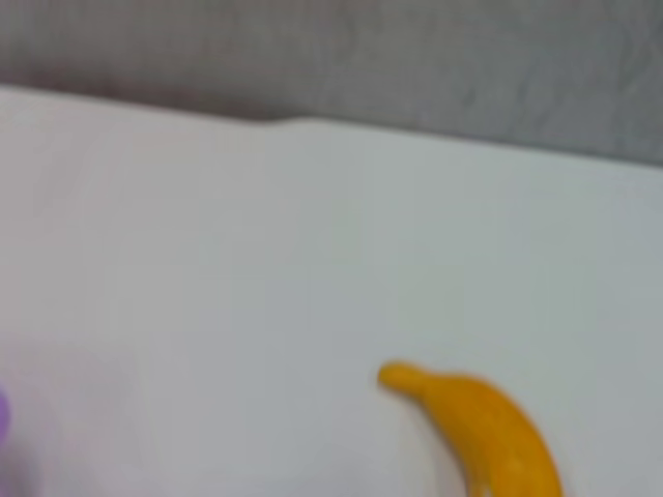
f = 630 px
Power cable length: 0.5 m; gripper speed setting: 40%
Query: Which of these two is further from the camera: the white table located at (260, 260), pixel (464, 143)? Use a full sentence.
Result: Between the white table located at (260, 260) and pixel (464, 143), the one lying at greater depth is pixel (464, 143).
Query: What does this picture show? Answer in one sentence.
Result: It shows a blurry view of a white surface with a yellow-orange banana-shaped object near the bottom and a grey area beyond the surface's edge.
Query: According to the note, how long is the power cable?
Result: The power cable is 0.5 m long.
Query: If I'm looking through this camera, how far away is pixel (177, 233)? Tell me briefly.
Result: The camera's distance to pixel (177, 233) comes out to 400 millimetres.
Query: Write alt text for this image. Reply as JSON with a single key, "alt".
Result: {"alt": "A yellow-orange banana on a white surface, with a grey area behind it"}
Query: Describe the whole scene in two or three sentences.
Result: A yellow-orange banana, possibly a toy, lies on a plain white surface and is cut off by the bottom of the picture. A bit of something purple shows at the left edge, and a grey area runs along the top beyond the edge of the white surface. The picture is rather blurry.
